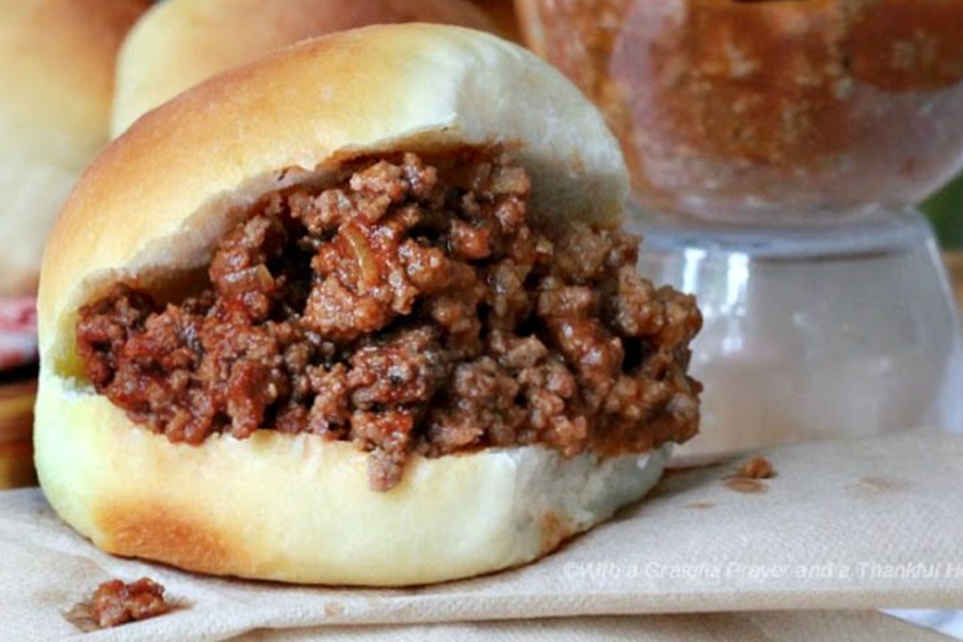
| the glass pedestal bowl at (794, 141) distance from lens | 497 millimetres |
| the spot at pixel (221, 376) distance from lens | 389 millimetres |
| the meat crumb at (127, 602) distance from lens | 374 millimetres |
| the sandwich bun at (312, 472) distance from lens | 386 millimetres |
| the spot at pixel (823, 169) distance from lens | 503 millimetres |
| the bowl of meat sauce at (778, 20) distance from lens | 484 millimetres |
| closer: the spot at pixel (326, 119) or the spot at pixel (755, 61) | The spot at pixel (326, 119) |
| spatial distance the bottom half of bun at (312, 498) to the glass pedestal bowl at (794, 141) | 147 millimetres |
